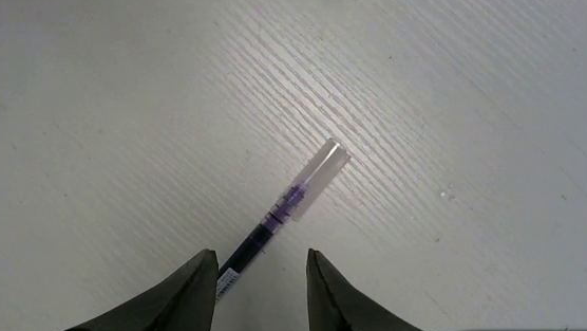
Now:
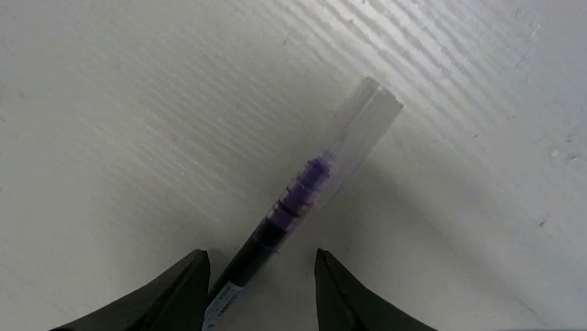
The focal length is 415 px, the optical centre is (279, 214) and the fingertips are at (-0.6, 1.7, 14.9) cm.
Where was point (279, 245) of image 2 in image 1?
[266, 244]
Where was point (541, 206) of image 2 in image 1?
[436, 228]
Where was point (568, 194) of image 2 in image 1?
[452, 221]
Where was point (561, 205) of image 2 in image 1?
[448, 228]
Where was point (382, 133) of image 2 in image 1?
[338, 173]
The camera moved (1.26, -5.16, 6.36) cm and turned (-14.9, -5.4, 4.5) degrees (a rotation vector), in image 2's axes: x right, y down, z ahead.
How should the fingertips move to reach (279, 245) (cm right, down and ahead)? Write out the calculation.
In image 1: (266, 244)
Lens distortion: small
With the camera's turn undone = (266, 244) rotated by (14.9, 5.4, -4.5) degrees = (304, 134)
Disparity in y = 134 − 245 = -111 px
Pixels from centre = 134 − 214 = -80 px
Depth = (focal length × move down − pixels from centre × move ahead) ÷ disparity = (415 × (-5.16) − (-80) × 6.36) ÷ (-111) = (-2141.4 − (-508.8)) ÷ (-111) = -1632.6 ÷ (-111) = 14.7 cm
Right of the camera = (x − centre x) × depth ÷ focal length = (279 − 279) × 14.7 ÷ 415 = 0.0 cm
Down from the camera = (y − centre y) × depth ÷ focal length = (245 − 214) × 14.7 ÷ 415 = 1.1 cm
Offset = (right, down, depth) − fingertips = (0.0, 1.1, 14.7) − (-0.6, 1.7, 14.9) = (0.6, -0.6, -0.2) cm
Would closing now pinch that exact spot? yes
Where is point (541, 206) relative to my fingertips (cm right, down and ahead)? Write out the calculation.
In image 1: (436, 228)
Lens distortion: small
With the camera's turn undone = (436, 228) rotated by (14.9, 5.4, -4.5) degrees = (485, 102)
Disparity in y = 102 − 206 = -104 px
Pixels from centre = 102 − 214 = -112 px
Depth = (focal length × move down − pixels from centre × move ahead) ÷ disparity = (415 × (-5.16) − (-112) × 6.36) ÷ (-104) = (-2141.4 − (-712.32)) ÷ (-104) = -1429.08 ÷ (-104) = 13.7 cm
Right of the camera = (x − centre x) × depth ÷ focal length = (541 − 279) × 13.7 ÷ 415 = 8.6 cm
Down from the camera = (y − centre y) × depth ÷ focal length = (206 − 214) × 13.7 ÷ 415 = -0.3 cm
Offset = (right, down, depth) − fingertips = (8.6, -0.3, 13.7) − (-0.6, 1.7, 14.9) = (9.2, -2.0, -1.2) cm
Would closing now pinch that exact spot? no
